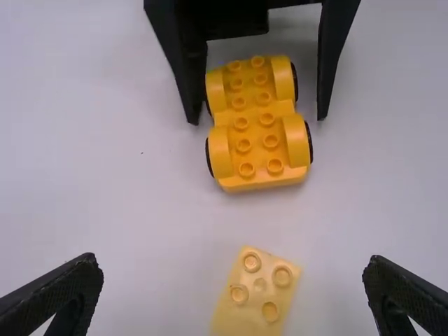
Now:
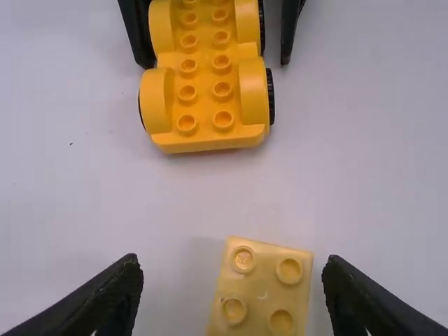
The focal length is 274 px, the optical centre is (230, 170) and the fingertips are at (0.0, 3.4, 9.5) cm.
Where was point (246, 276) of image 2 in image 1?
[250, 274]
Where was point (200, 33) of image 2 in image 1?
[246, 94]
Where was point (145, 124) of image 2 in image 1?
[213, 171]
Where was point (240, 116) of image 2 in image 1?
[287, 162]
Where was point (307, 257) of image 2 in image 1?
[297, 268]
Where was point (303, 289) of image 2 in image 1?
[290, 290]
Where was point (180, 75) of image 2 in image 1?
[236, 130]
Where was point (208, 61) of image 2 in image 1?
[257, 118]
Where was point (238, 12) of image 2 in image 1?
[276, 77]
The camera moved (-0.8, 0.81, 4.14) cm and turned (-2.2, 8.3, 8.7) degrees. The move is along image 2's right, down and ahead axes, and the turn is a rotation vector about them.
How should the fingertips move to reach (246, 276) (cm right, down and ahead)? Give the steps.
Same point in image 1: (250, 274)
Lens distortion: small
With the camera's turn undone = (250, 274) rotated by (2.2, -8.3, -8.7) degrees = (225, 261)
Shift in x = 225 - 246 = -21 px
Pixels from centre = 225 - 230 = -5 px
Depth = (focal length * move right - pixels from centre * move ahead) / shift = (274 * (-0.8) - (-5) * 4.14) / (-21) = (-219.2 - (-20.7)) / (-21) = -198.5 / (-21) = 9.5 cm
Right of the camera = (x - centre x) * depth / focal length = (246 - 230) * 9.5 / 274 = 0.6 cm
Down from the camera = (y - centre y) * depth / focal length = (276 - 170) * 9.5 / 274 = 3.7 cm
Offset = (right, down, depth) - fingertips = (0.6, 3.7, 9.5) - (0.0, 3.4, 9.5) = (0.6, 0.3, 0.0) cm
If I closed now, would that point be between the fingertips? yes
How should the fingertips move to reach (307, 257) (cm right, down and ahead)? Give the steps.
Same point in image 1: (297, 268)
Lens distortion: small
With the camera's turn undone = (297, 268) rotated by (2.2, -8.3, -8.7) degrees = (268, 246)
Shift in x = 268 - 307 = -39 px
Pixels from centre = 268 - 230 = 38 px
Depth = (focal length * move right - pixels from centre * move ahead) / shift = (274 * (-0.8) - 38 * 4.14) / (-39) = (-219.2 - 157.32) / (-39) = -376.52 / (-39) = 9.7 cm
Right of the camera = (x - centre x) * depth / focal length = (307 - 230) * 9.7 / 274 = 2.7 cm
Down from the camera = (y - centre y) * depth / focal length = (257 - 170) * 9.7 / 274 = 3.1 cm
Offset = (right, down, depth) - fingertips = (2.7, 3.1, 9.7) - (0.0, 3.4, 9.5) = (2.7, -0.3, 0.2) cm
If I closed now, would that point be between the fingertips? maybe
